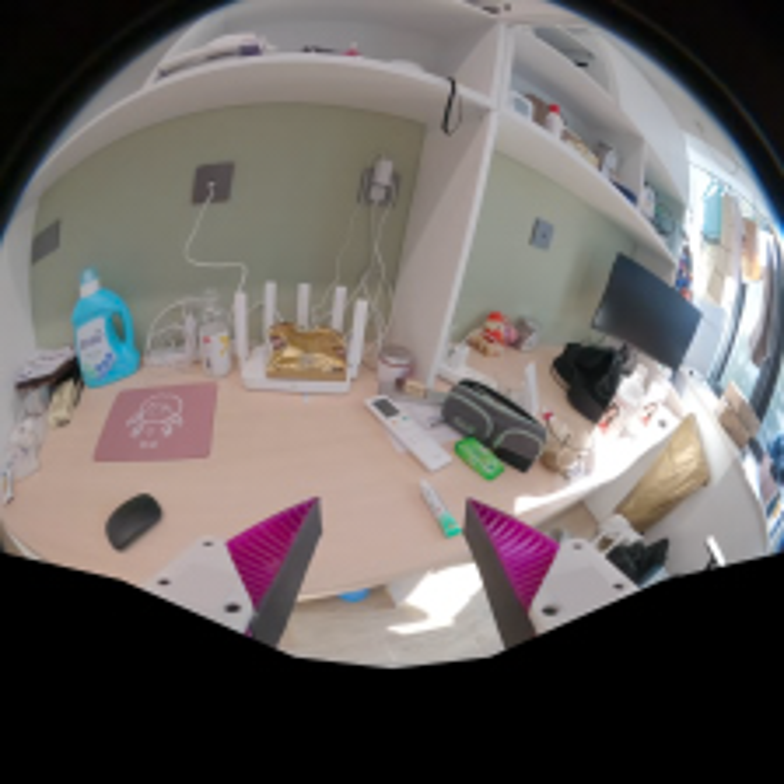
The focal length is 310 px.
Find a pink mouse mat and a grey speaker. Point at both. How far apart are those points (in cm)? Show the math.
Pink mouse mat: pixel (155, 421), depth ≈ 43.5 cm
Grey speaker: pixel (502, 421), depth ≈ 49.3 cm
Difference across the image ≈ 62.1 cm
Depth difference = 49.3 - 43.5 = 5.8 cm
Total distance = √(difference across the image² + depth difference²) = √(62.1² + 5.8²) = 62.4 cm
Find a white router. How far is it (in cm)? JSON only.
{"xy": [299, 386], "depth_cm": 57.5}
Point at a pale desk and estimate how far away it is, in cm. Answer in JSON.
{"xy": [299, 474], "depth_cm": 43.3}
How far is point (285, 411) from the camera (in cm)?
54.0
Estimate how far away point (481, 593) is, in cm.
102.6
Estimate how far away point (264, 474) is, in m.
0.418
